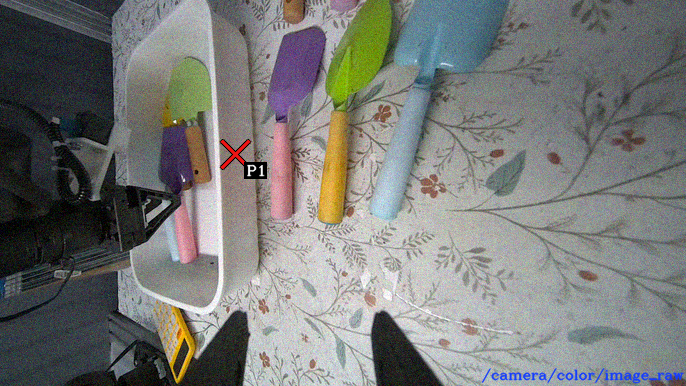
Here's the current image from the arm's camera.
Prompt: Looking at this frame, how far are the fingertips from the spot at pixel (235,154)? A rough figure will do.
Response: 23 centimeters.

